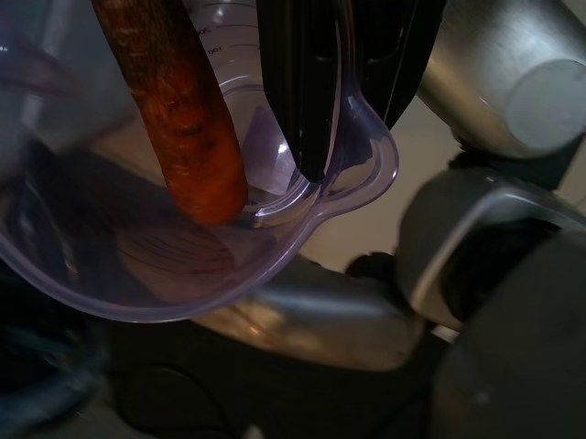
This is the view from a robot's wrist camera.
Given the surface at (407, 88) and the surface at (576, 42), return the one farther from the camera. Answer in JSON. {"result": "surface at (576, 42)"}
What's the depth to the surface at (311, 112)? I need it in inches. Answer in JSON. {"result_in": 3.0}
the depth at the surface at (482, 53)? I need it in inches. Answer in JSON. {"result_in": 7.5}
